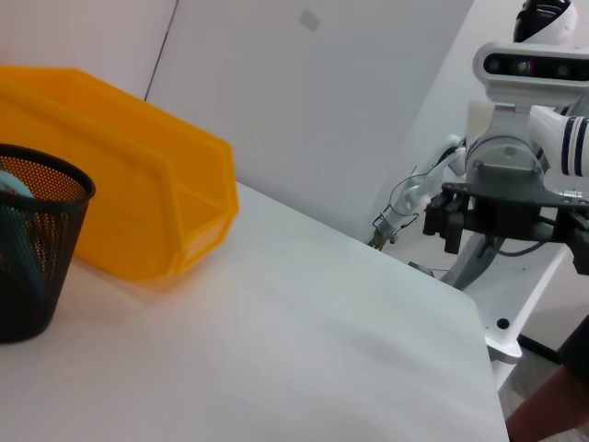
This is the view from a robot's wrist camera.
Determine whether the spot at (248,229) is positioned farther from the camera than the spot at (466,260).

nope

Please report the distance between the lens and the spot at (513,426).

about 64.8 inches

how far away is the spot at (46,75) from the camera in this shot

about 20.9 inches

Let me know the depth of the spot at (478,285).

about 86.8 inches

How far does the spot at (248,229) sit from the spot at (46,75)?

about 11.9 inches

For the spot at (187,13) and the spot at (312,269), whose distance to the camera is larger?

the spot at (187,13)

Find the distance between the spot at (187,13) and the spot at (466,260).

about 69.7 inches

